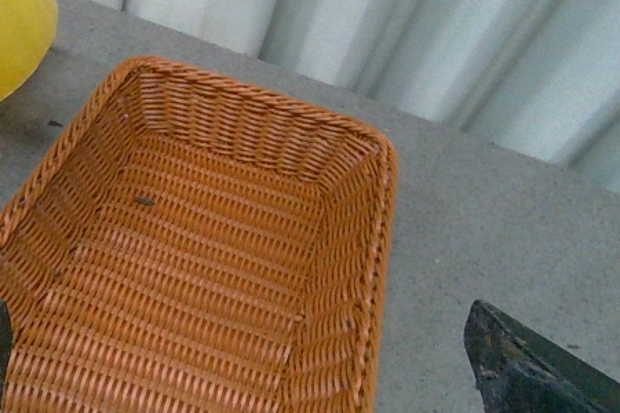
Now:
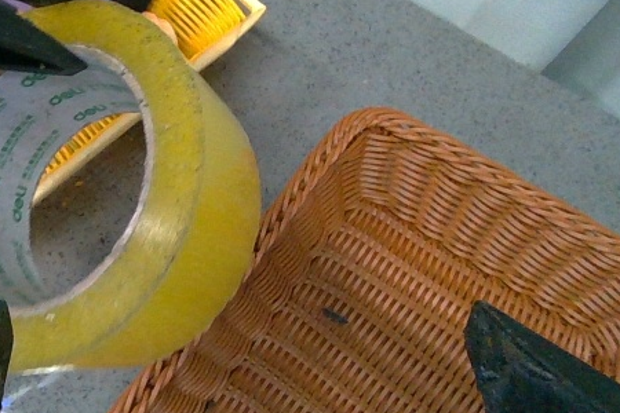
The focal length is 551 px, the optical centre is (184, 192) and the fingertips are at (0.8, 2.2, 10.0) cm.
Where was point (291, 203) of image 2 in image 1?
[91, 111]
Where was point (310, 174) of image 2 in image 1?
[101, 95]
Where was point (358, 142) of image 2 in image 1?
[133, 79]
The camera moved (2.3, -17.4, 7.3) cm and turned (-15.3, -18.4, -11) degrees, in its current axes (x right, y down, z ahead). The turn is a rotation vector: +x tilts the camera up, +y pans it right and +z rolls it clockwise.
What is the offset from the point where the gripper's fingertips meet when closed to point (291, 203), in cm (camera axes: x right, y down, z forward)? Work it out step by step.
Match in image 1: (91, 111)
Lens distortion: small
With the camera's turn undone = (91, 111) rotated by (15.3, 18.4, 11) degrees = (303, -51)
Shift in y = -51 - 203 = -254 px
Pixels from centre = -51 - 192 = -243 px
Depth = (focal length * move down - pixels from centre * move ahead) / shift = (551 * (-17.4) - (-243) * 7.3) / (-254) = (-9587.4 - (-1773.9)) / (-254) = -7813.5 / (-254) = 30.8 cm
Right of the camera = (x - centre x) * depth / focal length = (291 - 184) * 30.8 / 551 = 6.0 cm
Down from the camera = (y - centre y) * depth / focal length = (203 - 192) * 30.8 / 551 = 0.6 cm
From the fingertips = (right, down, depth) - fingertips = (6.0, 0.6, 30.8) - (0.8, 2.2, 10.0) = (5.2, -1.6, 20.8) cm
Between the fingers? no
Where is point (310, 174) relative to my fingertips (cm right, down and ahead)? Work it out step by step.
Match in image 1: (101, 95)
Lens distortion: small
With the camera's turn undone = (101, 95) rotated by (15.3, 18.4, 11) degrees = (318, -68)
Shift in y = -68 - 174 = -242 px
Pixels from centre = -68 - 192 = -260 px
Depth = (focal length * move down - pixels from centre * move ahead) / shift = (551 * (-17.4) - (-260) * 7.3) / (-242) = (-9587.4 - (-1898)) / (-242) = -7689.4 / (-242) = 31.8 cm
Right of the camera = (x - centre x) * depth / focal length = (310 - 184) * 31.8 / 551 = 7.3 cm
Down from the camera = (y - centre y) * depth / focal length = (174 - 192) * 31.8 / 551 = -1.0 cm
From the fingertips = (right, down, depth) - fingertips = (7.3, -1.0, 31.8) - (0.8, 2.2, 10.0) = (6.5, -3.2, 21.8) cm
Between the fingers? no
